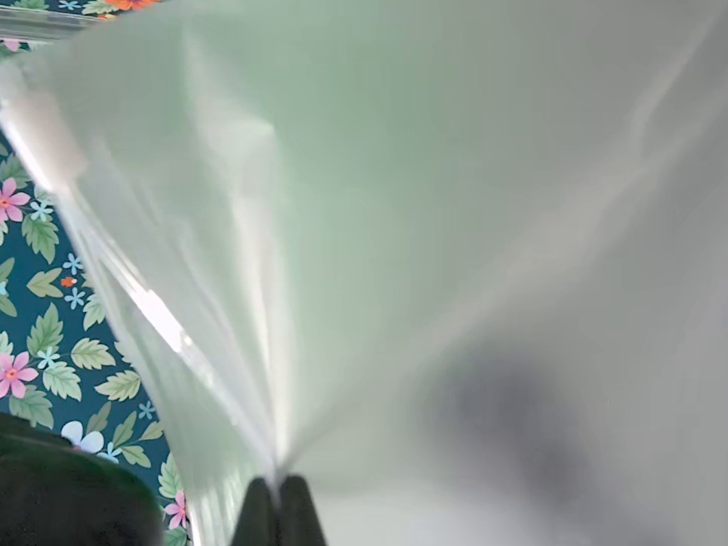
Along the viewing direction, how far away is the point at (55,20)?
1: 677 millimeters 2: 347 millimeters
1: 677 millimeters

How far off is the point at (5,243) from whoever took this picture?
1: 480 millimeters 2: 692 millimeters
2: 692 millimeters

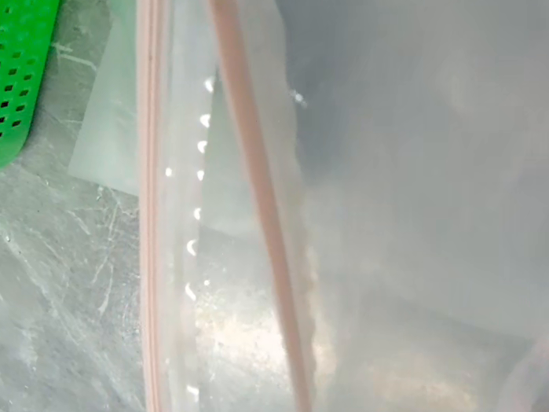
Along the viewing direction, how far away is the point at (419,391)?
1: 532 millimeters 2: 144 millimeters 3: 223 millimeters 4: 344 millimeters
3: 223 millimeters

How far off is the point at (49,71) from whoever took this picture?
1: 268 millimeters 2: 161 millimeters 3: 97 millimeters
1: 268 millimeters

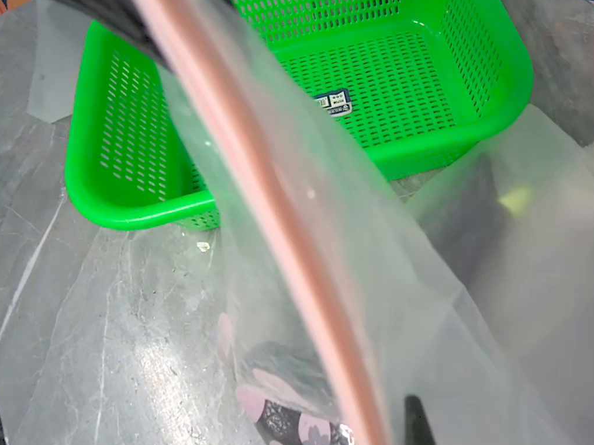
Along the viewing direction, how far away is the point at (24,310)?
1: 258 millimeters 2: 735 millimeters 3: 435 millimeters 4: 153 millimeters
3: 435 millimeters

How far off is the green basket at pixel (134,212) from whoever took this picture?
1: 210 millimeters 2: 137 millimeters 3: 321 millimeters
3: 321 millimeters

